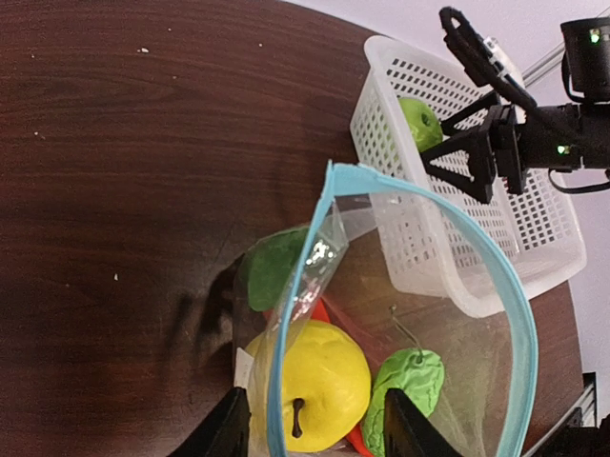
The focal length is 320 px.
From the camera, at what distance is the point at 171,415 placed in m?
0.184

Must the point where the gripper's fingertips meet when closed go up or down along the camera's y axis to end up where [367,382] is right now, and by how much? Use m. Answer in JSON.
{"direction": "down", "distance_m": 0.022}

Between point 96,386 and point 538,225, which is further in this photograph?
point 538,225

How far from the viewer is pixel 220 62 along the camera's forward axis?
0.302 metres

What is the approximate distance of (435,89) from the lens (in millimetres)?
341

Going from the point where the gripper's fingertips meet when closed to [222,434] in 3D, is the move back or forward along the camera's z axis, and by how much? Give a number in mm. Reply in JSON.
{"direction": "back", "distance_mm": 29}

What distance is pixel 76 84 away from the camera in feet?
0.731

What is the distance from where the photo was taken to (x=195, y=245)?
0.233 m

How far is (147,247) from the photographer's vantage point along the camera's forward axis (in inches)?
8.49

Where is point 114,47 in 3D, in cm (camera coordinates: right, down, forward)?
(-20.9, -20.1, 25.2)

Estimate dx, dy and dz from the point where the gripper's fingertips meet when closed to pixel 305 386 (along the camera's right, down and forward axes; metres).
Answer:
(-0.005, 0.018, 0.049)

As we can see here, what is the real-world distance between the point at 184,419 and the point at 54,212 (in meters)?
0.180

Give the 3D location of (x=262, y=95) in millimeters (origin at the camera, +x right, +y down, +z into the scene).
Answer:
(-53, -149, 310)

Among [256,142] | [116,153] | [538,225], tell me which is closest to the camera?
[116,153]

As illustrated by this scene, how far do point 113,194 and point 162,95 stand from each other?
0.111m

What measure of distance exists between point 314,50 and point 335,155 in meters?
0.172

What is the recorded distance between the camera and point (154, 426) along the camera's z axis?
17.6 cm

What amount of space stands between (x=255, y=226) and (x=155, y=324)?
11.2 centimetres

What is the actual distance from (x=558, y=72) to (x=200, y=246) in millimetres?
859

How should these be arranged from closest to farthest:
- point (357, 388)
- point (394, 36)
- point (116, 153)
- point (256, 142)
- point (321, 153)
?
point (357, 388), point (116, 153), point (256, 142), point (321, 153), point (394, 36)

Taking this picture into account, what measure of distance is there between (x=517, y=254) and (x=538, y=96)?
0.507m

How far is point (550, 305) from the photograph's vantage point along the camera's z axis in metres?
0.445

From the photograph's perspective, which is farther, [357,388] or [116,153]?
[116,153]

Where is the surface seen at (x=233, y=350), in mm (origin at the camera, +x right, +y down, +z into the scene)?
(-57, 81, 217)

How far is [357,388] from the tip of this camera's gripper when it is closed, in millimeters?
61

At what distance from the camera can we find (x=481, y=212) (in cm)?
40.1

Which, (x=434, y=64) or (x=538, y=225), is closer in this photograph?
(x=434, y=64)
